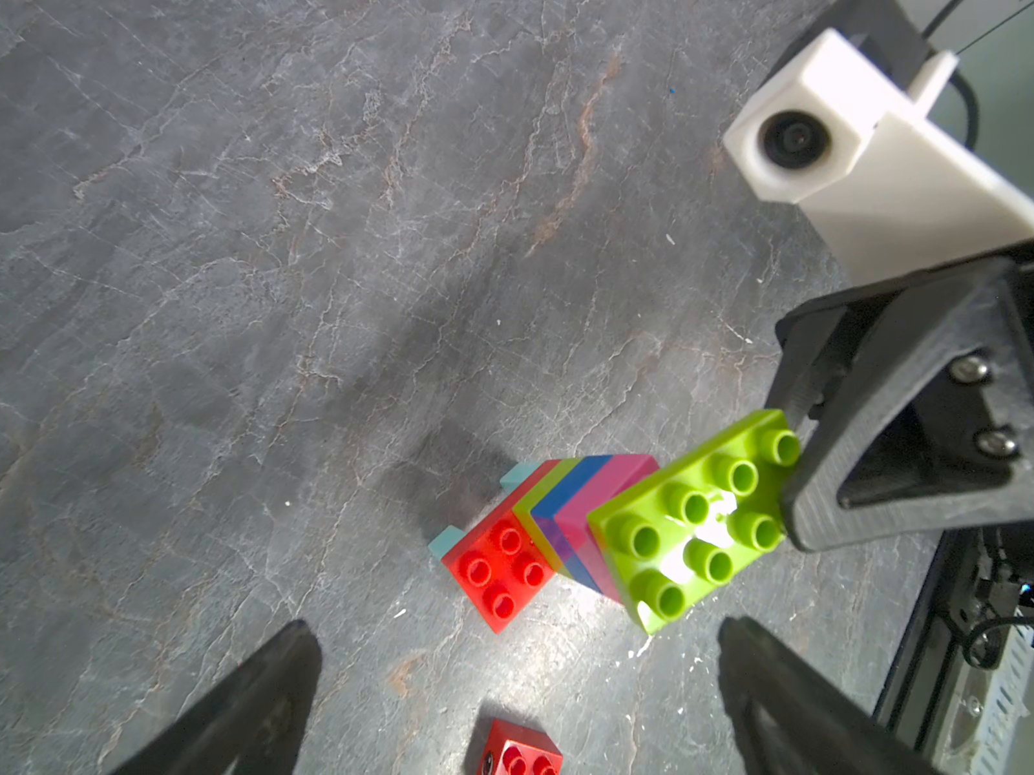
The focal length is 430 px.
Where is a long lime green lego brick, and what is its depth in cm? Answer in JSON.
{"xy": [692, 518], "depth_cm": 11.5}
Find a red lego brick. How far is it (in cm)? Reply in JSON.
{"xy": [498, 566], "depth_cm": 17.0}
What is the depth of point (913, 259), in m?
0.15
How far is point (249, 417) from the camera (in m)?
0.20
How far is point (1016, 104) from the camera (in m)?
0.27
